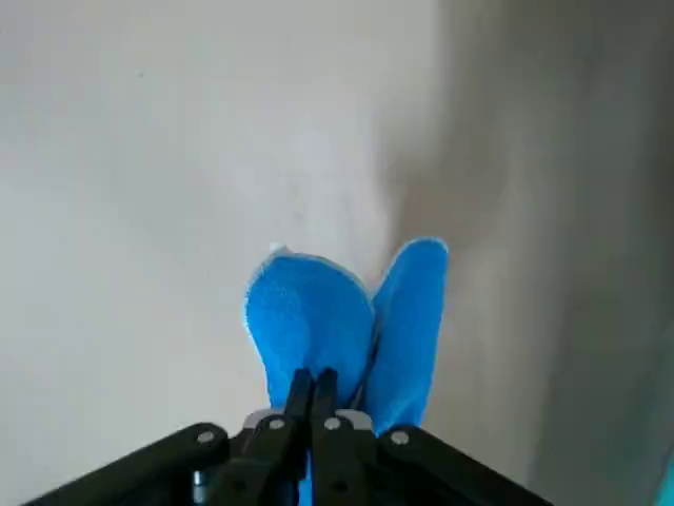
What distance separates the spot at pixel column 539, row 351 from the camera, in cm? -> 32.6 cm.
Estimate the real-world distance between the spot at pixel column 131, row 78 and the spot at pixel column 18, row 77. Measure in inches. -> 4.1 in.
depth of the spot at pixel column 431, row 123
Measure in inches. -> 11.0 in.
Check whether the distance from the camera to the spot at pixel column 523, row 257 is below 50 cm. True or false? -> True.
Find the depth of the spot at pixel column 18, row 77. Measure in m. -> 0.329 m.
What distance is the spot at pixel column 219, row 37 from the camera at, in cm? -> 28.6 cm.
